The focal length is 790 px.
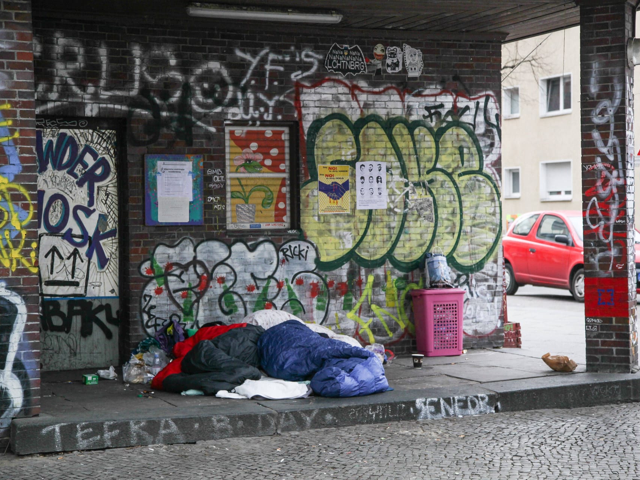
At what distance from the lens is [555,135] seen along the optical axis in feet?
96.5

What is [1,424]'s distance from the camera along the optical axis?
239 inches

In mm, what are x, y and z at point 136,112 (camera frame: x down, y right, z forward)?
(-1352, -1942, 8392)

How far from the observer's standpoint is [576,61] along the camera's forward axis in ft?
93.6

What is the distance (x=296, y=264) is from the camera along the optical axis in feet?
29.7

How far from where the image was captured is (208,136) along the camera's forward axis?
28.4 ft

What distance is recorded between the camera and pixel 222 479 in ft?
17.2

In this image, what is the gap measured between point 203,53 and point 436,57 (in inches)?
112

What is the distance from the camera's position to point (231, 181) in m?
8.89

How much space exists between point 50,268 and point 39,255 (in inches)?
7.2

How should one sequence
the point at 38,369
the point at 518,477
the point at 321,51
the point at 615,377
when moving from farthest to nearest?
1. the point at 321,51
2. the point at 615,377
3. the point at 38,369
4. the point at 518,477

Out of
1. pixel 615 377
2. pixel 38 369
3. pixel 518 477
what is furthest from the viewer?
pixel 615 377

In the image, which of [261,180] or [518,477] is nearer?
[518,477]

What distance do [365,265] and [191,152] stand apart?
2.43 metres

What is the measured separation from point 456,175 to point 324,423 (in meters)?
4.20

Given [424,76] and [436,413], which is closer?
[436,413]

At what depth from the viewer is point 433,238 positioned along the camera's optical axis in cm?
965

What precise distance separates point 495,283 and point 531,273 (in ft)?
21.2

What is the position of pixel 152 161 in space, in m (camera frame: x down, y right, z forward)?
(-0.84, -1.79, 8.46)

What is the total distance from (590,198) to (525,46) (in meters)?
21.3

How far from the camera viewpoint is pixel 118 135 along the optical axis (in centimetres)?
859

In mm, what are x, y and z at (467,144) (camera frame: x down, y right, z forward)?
(-1186, 1825, 9745)

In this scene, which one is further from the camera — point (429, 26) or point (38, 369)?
point (429, 26)
